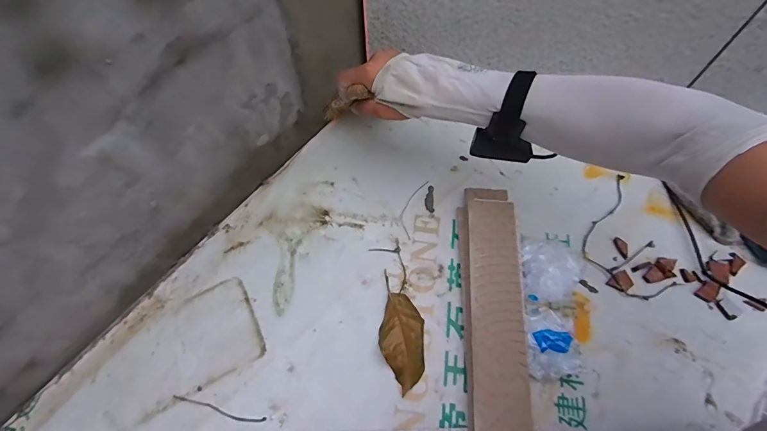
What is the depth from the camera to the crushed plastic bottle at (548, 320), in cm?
48.9
